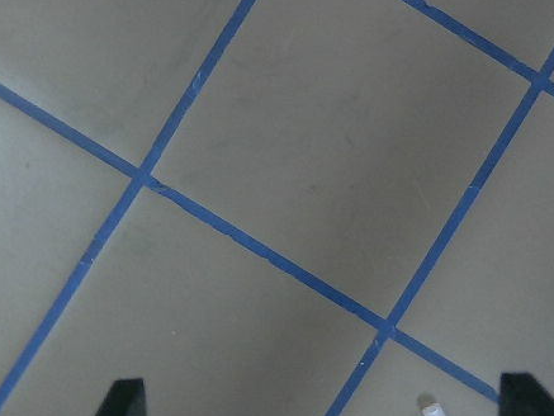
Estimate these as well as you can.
Measured from the camera, pixel (x=325, y=277) is 48.9 cm away.
Seen from the camera, pixel (x=121, y=168) lies at a depth of 47.8 cm.
The distance between the lens and pixel (x=93, y=160) is 47.7 cm.
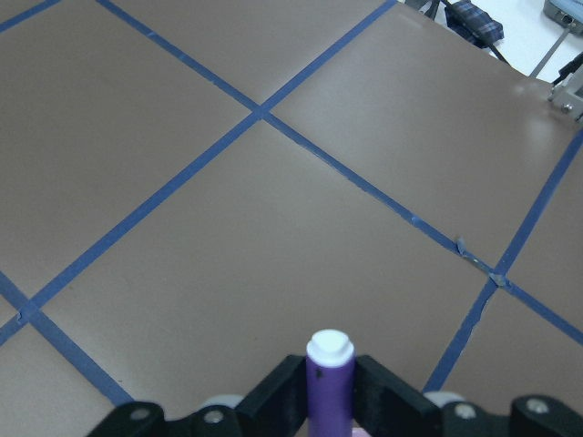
Measured from the camera, pixel (x=478, y=209) is 36.5 cm away.
Seen from the camera, pixel (x=112, y=264) lies at a depth of 30.5 cm.
The distance between the lens and pixel (x=114, y=360) is 27.6 cm.
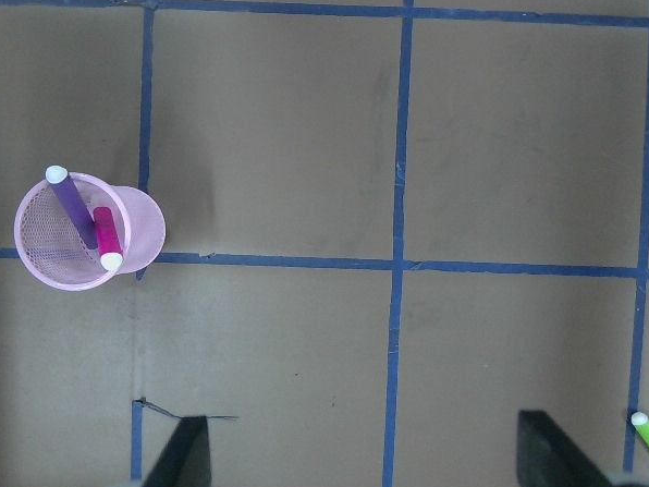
Measured from the camera, pixel (x=356, y=41) is 47.9 cm away.
Seen from the camera, pixel (x=555, y=212) lies at a depth of 48.8 cm.
The distance between the lens and pixel (x=451, y=169) is 48.5 cm.
